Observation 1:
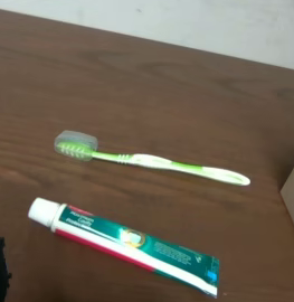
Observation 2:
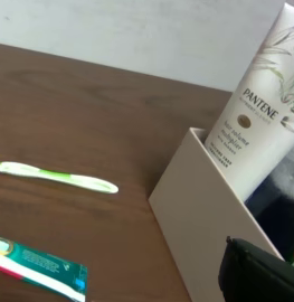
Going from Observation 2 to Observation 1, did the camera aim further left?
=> Yes
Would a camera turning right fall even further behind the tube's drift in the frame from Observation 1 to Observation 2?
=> Yes
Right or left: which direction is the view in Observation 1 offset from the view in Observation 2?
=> Left
